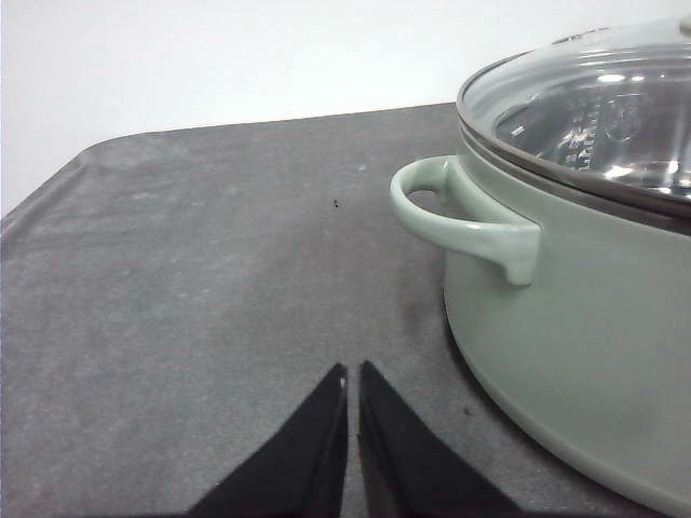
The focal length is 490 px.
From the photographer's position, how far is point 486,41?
675 millimetres

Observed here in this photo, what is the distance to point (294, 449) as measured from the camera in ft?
0.279

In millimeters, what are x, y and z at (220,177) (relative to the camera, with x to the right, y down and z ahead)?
(-161, -94, 569)

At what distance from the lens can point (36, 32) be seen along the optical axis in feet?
2.135

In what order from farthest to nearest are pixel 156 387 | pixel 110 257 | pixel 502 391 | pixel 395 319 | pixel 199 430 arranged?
pixel 110 257 > pixel 395 319 > pixel 156 387 > pixel 199 430 > pixel 502 391

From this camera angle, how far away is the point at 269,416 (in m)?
0.271

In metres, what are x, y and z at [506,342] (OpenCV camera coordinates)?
(0.062, 0.035, 0.206)

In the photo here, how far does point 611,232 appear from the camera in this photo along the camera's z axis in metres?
0.148

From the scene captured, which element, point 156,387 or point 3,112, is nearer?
point 156,387

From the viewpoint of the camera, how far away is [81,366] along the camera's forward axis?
0.318 meters

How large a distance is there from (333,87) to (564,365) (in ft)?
1.973

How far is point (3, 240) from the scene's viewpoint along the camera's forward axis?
18.91 inches

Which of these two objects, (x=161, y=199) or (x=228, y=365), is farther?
(x=161, y=199)

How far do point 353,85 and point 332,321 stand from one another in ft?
1.534

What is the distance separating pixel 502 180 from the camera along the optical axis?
0.593 feet

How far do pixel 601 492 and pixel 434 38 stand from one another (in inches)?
23.87

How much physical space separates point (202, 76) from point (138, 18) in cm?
10.1

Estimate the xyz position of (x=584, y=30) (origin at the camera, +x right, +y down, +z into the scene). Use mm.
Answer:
(306, -310, 670)

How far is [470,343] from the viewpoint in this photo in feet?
0.803

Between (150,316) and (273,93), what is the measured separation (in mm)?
446

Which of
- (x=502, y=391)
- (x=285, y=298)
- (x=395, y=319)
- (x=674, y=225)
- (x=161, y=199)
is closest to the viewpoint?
(x=674, y=225)

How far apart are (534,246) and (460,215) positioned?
0.158 ft

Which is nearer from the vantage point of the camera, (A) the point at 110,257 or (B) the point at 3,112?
(A) the point at 110,257
